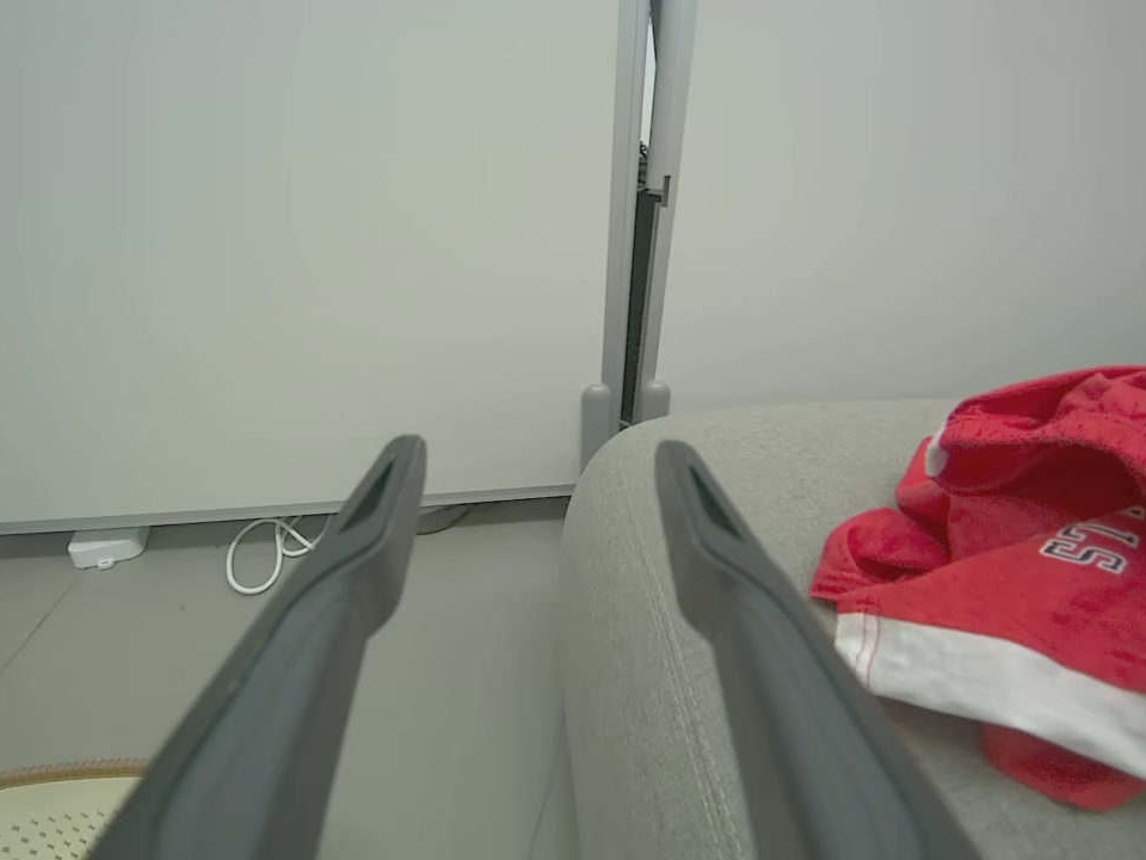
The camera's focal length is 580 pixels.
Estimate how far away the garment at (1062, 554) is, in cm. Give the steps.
Actual size ≈ 16.3 cm
Opposite edges: (1062, 375), (1062, 799)
Apparent size = 799 − 375 = 424 px
Distance from the camera = focal length × actual size ÷ apparent size = 580 × 16.3 ÷ 424 = 22.3 cm
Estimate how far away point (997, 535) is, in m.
0.240
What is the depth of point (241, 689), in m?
0.062
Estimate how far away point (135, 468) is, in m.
0.766
